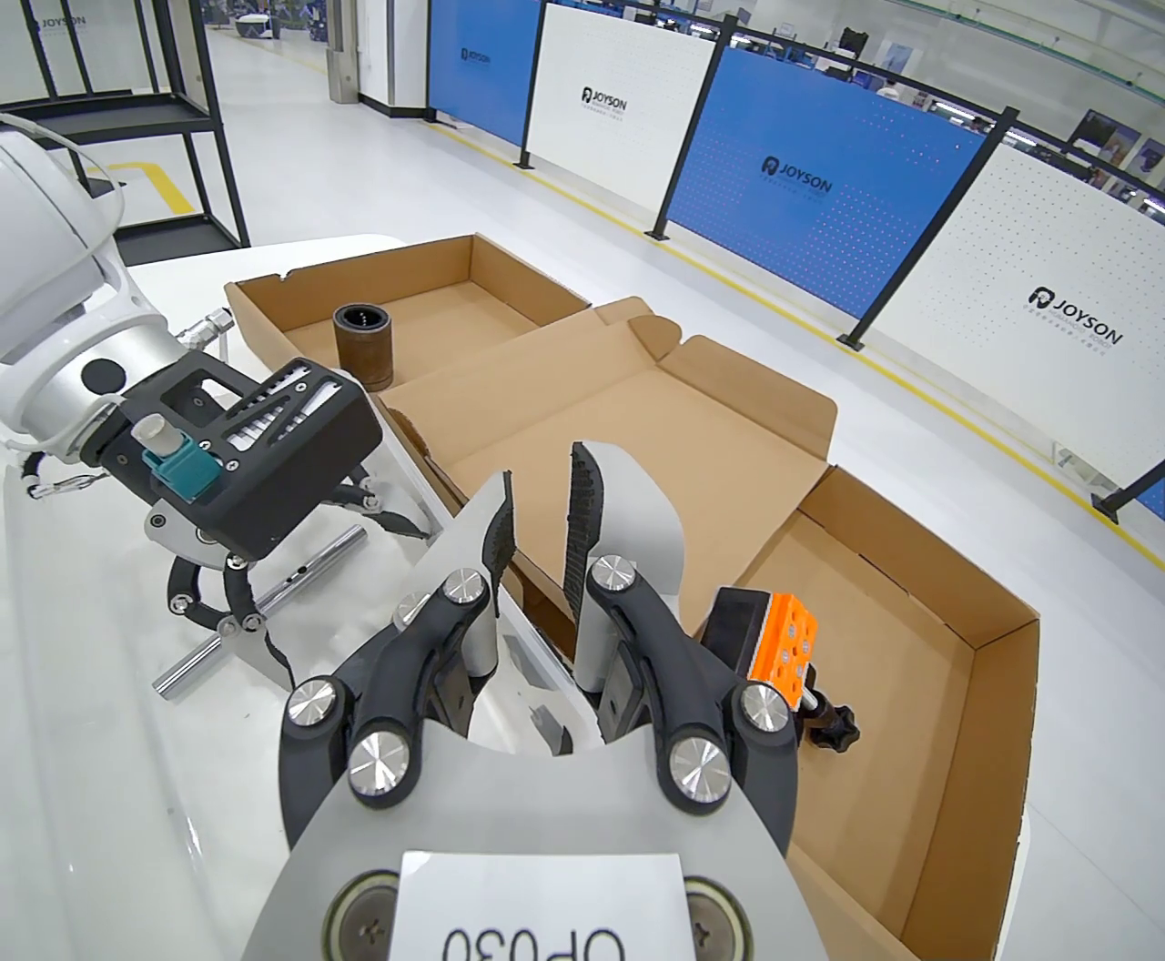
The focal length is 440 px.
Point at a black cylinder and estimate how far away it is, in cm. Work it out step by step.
Position in the image: (365, 345)
Edges: (337, 350), (392, 346)
Apparent span = sqrt((392 - 337)^2 + (350 - 346)^2) = 55 px
Actual span ≈ 4.9 cm
Distance = focal length * actual span / apparent span = 440 * 4.9 / 55 = 39.2 cm
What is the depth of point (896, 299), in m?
2.04
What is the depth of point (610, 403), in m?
0.43
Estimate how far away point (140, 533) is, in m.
0.31
